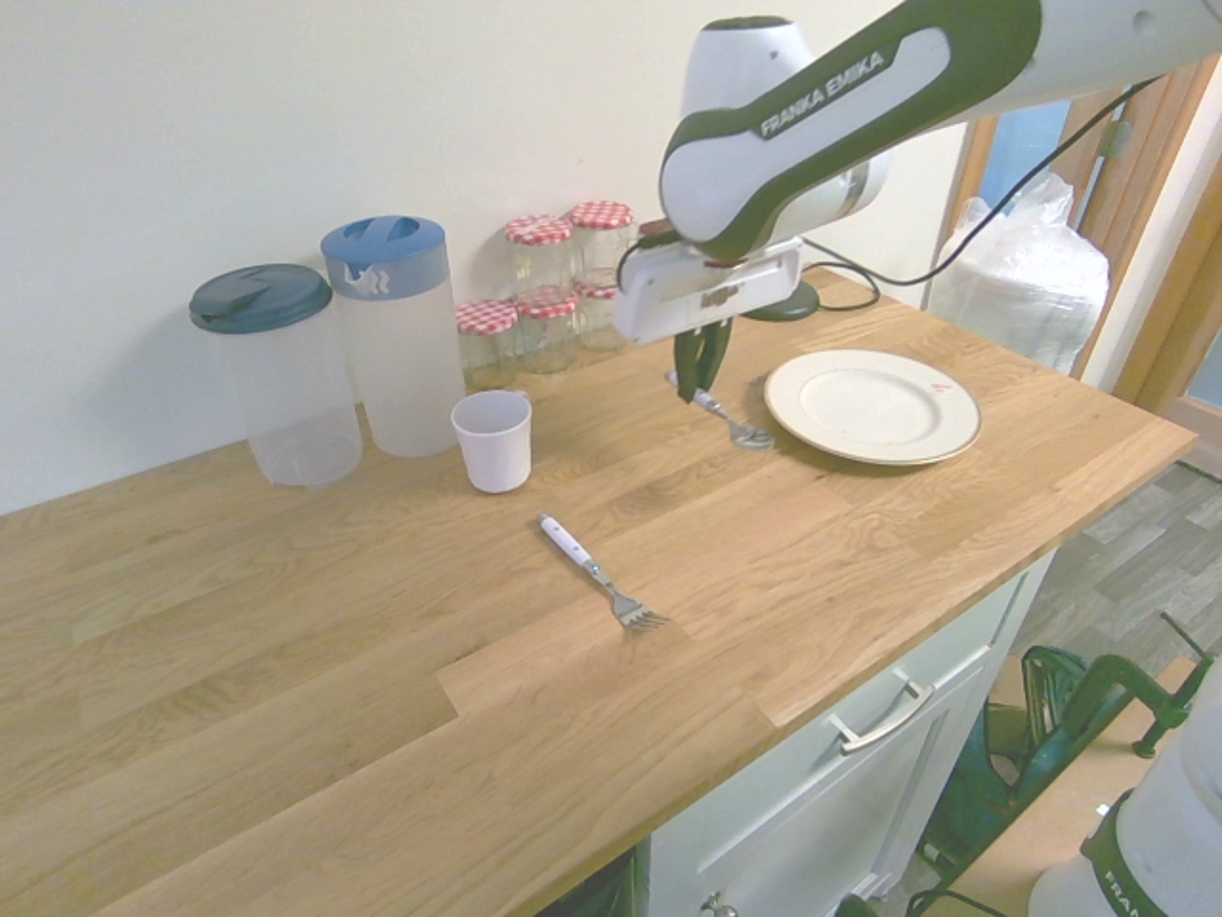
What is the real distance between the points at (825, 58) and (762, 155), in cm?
6.2
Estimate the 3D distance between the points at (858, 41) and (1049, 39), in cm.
9.0
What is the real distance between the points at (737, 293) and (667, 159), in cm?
22.0
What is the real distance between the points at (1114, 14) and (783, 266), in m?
0.389
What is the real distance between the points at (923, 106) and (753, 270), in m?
0.323
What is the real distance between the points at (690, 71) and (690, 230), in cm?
15.9
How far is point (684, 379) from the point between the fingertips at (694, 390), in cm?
2.4
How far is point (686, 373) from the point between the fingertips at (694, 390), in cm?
3.4
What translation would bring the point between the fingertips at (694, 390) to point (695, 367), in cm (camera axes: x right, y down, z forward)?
-0.2, -2.0, -3.9
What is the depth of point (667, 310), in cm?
67.2
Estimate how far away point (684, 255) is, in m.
0.655
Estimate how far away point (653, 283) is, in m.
0.644
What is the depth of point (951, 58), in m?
0.364
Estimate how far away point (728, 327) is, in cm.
74.1
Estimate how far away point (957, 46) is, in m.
0.360
